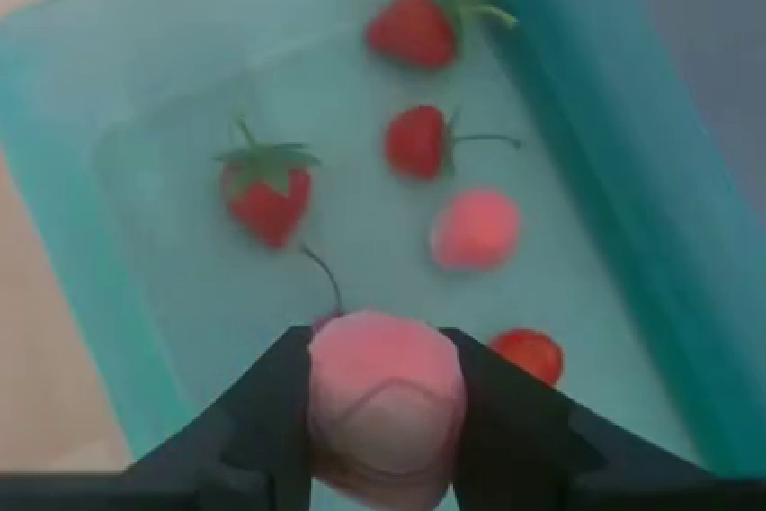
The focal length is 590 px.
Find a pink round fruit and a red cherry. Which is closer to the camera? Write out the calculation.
Pink round fruit: at (387, 385), depth ≈ 8.4 cm
Red cherry: at (527, 348), depth ≈ 21.0 cm
Depths: 8.4 < 21.0
Closer to the camera: pink round fruit
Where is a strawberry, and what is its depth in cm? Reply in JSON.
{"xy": [267, 180], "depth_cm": 19.9}
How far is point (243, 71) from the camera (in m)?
0.229
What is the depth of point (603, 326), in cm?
22.7
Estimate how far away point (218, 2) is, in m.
0.233
